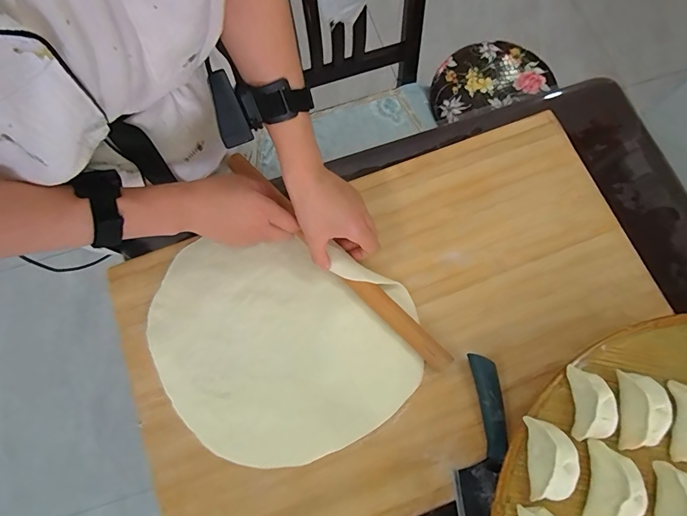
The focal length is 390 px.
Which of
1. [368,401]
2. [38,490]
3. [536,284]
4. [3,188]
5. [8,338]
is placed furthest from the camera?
[8,338]

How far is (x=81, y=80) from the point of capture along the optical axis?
23.3 centimetres

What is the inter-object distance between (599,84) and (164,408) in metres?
0.79

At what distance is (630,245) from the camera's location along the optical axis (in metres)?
0.52

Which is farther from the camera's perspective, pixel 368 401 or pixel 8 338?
pixel 8 338

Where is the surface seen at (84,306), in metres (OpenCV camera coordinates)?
(-0.995, 0.187, 1.510)

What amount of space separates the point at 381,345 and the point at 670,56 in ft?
6.27

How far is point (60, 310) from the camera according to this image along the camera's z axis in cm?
148.0

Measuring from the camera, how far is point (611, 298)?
0.50 metres

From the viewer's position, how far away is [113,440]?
54.91 inches

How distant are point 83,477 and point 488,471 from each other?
57.31 inches

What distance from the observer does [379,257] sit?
0.51 metres

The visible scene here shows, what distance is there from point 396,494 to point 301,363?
0.597 feet

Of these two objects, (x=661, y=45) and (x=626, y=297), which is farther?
(x=661, y=45)

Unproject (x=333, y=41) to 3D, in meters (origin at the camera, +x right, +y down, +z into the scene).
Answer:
(-0.020, -0.443, 0.805)

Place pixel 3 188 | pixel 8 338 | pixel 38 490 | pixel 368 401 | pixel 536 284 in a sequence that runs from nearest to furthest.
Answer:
pixel 3 188 → pixel 368 401 → pixel 536 284 → pixel 38 490 → pixel 8 338

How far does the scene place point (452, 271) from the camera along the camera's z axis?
50.9cm

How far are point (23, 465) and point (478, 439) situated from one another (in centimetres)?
158.8

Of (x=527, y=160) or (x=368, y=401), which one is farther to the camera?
(x=527, y=160)

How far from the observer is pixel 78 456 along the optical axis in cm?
135.1

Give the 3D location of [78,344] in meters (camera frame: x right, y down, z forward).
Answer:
(-0.997, 0.323, 1.474)

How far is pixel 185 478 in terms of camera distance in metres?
0.46

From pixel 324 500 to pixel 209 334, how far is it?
239 millimetres
